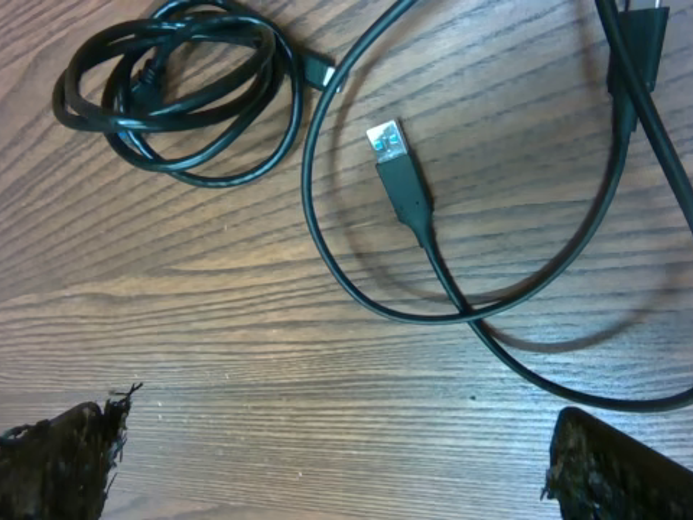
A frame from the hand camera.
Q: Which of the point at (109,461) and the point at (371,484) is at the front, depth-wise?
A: The point at (109,461)
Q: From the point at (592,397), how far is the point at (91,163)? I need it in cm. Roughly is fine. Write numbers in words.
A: Twenty-six centimetres
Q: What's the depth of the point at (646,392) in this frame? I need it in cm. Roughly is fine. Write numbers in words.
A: Eighteen centimetres
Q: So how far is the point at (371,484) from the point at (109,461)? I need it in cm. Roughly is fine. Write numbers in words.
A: Eighteen centimetres
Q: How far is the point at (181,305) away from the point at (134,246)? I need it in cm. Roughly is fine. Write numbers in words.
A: Four centimetres
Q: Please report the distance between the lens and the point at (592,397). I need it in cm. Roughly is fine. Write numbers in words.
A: Eighteen centimetres
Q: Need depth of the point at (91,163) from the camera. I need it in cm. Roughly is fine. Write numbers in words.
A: Twenty-four centimetres
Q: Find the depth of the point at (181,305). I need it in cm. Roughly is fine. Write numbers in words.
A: Twenty-five centimetres
